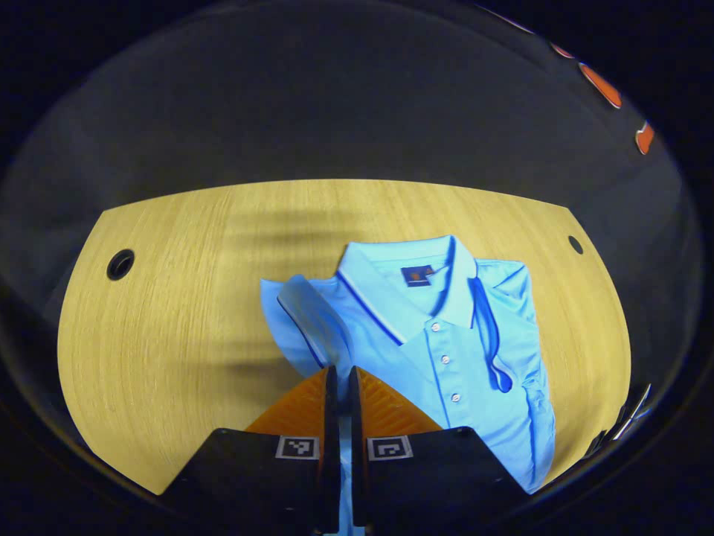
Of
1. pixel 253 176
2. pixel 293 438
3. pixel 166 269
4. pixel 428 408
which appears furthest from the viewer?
pixel 253 176

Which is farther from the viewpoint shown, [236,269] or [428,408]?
[236,269]

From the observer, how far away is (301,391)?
0.341ft

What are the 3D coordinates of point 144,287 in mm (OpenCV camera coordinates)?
(-260, 26, 205)

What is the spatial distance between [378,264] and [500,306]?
0.515ft

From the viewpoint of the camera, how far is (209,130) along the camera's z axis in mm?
195

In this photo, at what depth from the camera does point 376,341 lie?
215 millimetres

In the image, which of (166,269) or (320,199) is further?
(320,199)

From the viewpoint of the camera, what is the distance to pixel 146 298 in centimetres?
19.8

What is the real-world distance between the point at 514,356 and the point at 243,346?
0.29m

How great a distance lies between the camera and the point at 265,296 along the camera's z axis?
8.73 inches

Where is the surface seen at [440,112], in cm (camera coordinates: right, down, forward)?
(10.2, -20.8, 21.1)

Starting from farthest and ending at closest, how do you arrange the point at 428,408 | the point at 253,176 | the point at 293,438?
1. the point at 253,176
2. the point at 428,408
3. the point at 293,438

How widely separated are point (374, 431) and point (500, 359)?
0.665 ft

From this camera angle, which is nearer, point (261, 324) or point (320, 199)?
point (261, 324)

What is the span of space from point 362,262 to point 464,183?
10.53 inches

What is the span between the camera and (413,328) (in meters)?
0.22

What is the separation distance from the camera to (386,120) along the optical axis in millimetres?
227

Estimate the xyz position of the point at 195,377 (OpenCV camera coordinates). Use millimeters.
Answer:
(-152, 119, 165)

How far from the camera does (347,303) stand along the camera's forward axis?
235mm

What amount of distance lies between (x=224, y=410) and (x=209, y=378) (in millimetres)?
38

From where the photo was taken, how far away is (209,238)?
255 mm

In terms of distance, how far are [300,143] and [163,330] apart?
0.961 feet
